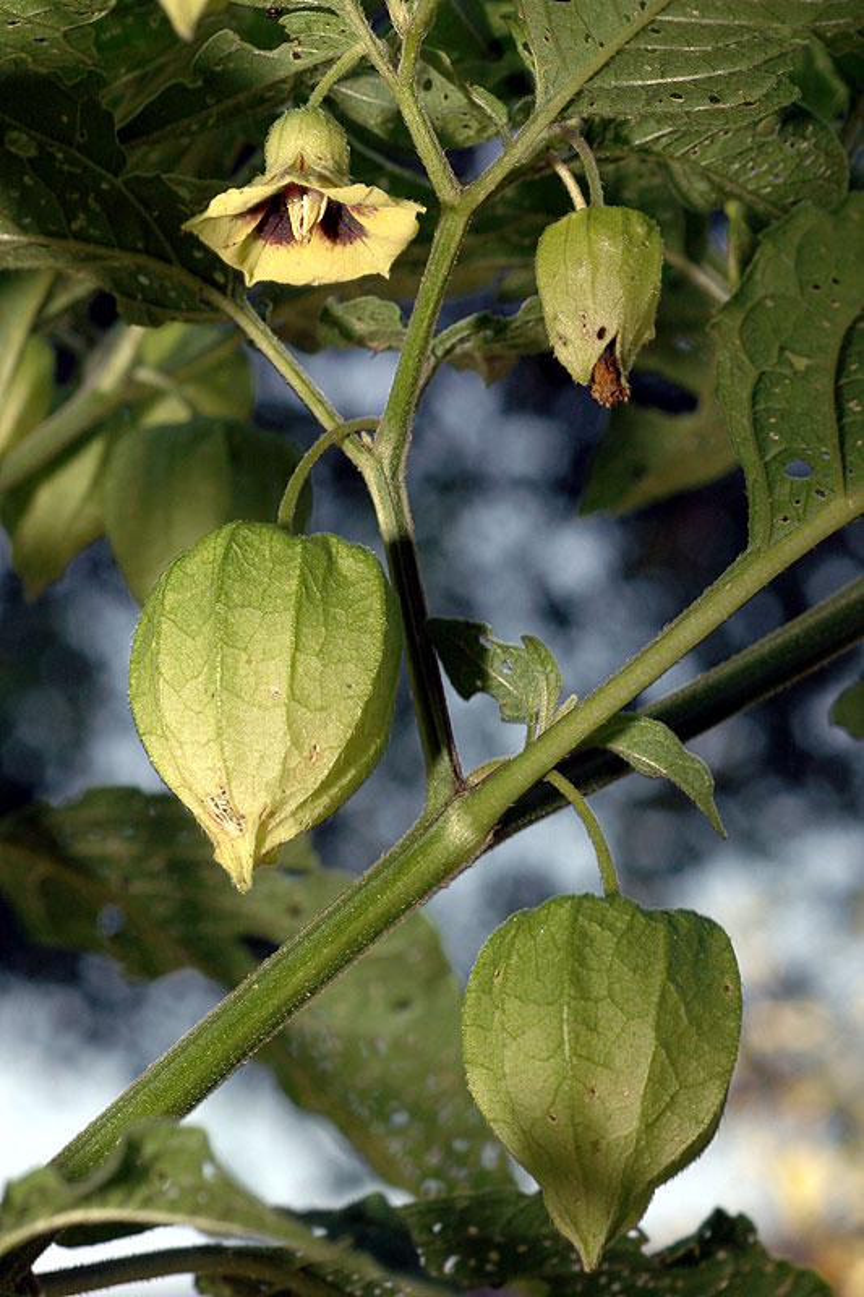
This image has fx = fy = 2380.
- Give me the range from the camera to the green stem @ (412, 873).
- 22.2cm.
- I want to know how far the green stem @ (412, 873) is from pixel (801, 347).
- 6.2cm.
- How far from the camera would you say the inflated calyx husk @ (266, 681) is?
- 21.9cm.
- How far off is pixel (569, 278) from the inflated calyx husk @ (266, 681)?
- 4.9cm.
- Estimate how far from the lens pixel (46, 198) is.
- 25.5cm.
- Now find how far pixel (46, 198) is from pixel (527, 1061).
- 10.5cm.
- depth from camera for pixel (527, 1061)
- 22.7cm.
